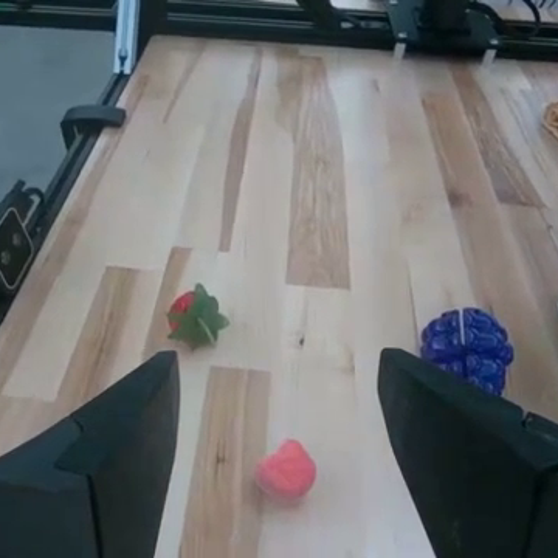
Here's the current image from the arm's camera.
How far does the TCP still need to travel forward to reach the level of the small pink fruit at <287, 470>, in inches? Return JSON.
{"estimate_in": 4.1}
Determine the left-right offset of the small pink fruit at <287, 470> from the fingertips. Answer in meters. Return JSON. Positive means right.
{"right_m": 0.016}
